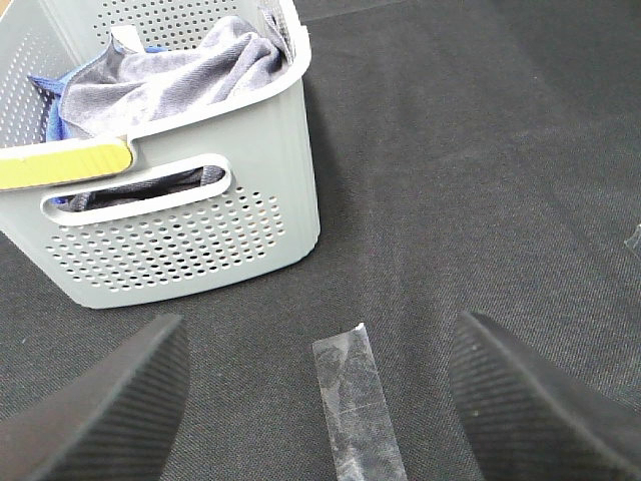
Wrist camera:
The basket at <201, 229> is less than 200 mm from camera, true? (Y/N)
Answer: N
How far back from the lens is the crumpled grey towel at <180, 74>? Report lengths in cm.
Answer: Approximately 43.7 cm.
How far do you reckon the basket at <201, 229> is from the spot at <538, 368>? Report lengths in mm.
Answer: They're about 295 mm apart.
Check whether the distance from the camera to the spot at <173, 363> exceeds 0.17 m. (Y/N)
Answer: N
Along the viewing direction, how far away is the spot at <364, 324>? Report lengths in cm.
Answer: I'd estimate 39.1 cm.
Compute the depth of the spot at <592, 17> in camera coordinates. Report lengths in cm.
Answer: 63.6 cm or so.
